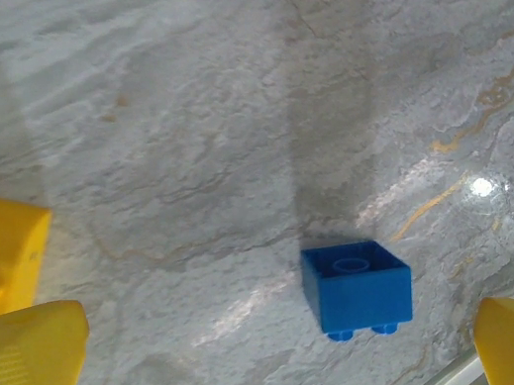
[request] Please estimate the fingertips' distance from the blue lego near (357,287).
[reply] 4.1 centimeters.
